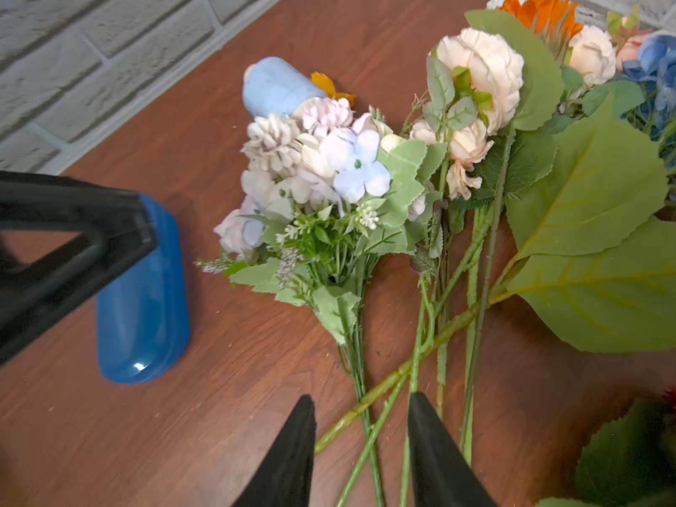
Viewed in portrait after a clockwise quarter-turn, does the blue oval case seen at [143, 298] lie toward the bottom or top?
top

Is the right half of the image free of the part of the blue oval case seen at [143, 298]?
yes

